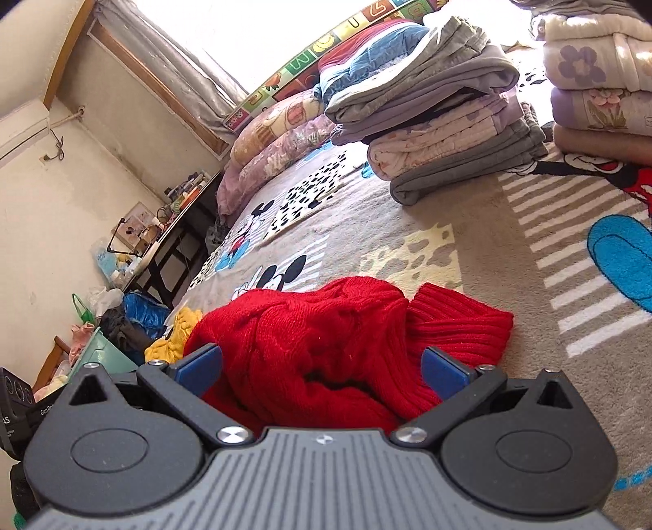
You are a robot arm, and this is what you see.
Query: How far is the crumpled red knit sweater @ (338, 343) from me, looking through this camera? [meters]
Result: 0.20
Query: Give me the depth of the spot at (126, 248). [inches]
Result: 70
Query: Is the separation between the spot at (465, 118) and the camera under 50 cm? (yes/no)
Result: yes
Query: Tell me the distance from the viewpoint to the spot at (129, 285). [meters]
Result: 1.46
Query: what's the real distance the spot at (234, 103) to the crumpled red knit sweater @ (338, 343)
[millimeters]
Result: 1778
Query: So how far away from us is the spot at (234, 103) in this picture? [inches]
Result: 60
